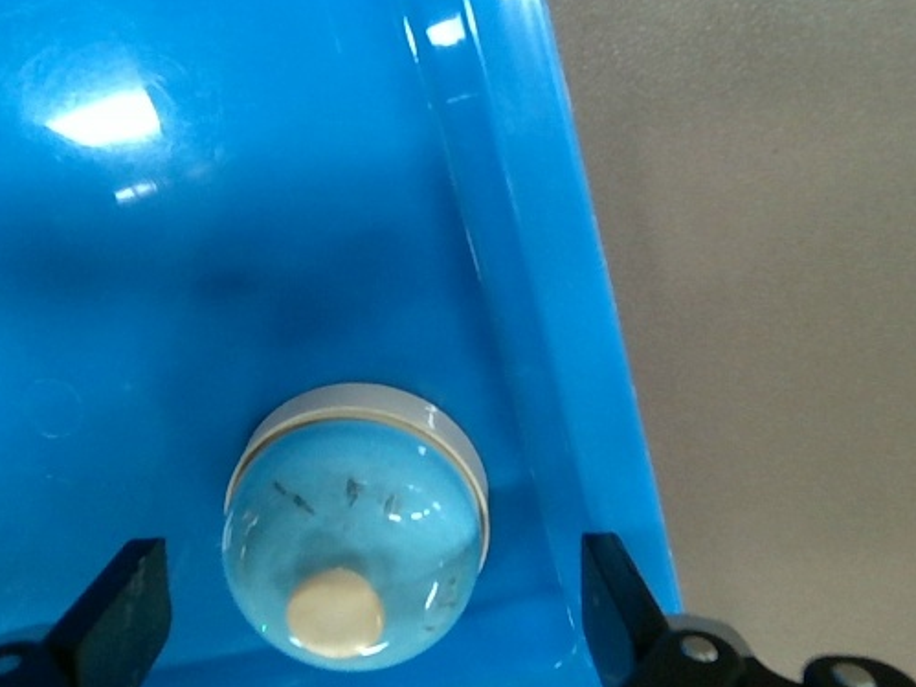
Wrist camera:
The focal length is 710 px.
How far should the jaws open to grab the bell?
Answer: 5.9cm
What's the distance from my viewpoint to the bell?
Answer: 14.4cm
